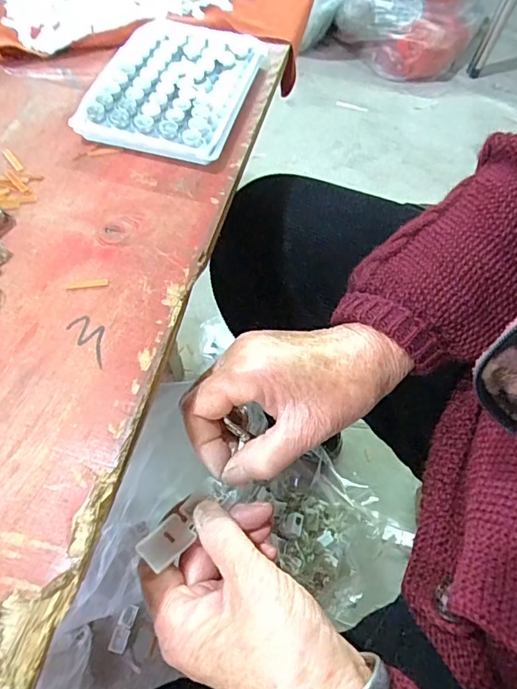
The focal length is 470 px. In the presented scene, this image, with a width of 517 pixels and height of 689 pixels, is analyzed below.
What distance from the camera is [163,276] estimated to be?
250 millimetres

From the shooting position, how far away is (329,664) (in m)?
0.193

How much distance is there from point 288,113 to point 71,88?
96.0 centimetres

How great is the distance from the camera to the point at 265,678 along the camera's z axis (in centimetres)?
19.2

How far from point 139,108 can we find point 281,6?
196 millimetres

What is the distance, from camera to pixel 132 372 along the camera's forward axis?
220mm

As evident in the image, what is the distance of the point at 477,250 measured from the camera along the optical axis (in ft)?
0.894

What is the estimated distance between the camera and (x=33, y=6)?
0.369m

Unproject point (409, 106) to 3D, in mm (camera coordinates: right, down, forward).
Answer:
(385, -606, 1198)

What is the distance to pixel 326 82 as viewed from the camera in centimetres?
125.8

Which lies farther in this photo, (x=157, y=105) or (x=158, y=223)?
(x=157, y=105)

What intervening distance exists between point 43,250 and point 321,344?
16.1 cm

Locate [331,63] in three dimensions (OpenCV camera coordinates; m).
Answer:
(0.200, -0.775, 1.296)

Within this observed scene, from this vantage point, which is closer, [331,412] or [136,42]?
[331,412]

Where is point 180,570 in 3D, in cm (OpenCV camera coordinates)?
(-4.1, 11.9, 24.8)

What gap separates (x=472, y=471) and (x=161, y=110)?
0.286 metres

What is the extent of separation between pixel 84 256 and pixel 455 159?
1109 mm

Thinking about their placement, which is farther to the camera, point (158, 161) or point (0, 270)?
point (158, 161)

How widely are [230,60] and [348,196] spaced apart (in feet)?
0.446

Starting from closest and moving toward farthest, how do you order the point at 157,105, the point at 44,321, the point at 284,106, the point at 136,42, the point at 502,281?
the point at 44,321 → the point at 502,281 → the point at 157,105 → the point at 136,42 → the point at 284,106

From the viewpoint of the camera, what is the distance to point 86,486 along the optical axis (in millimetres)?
192

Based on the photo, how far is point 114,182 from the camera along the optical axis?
0.282 m

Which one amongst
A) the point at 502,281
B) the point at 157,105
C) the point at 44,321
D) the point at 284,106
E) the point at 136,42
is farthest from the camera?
the point at 284,106
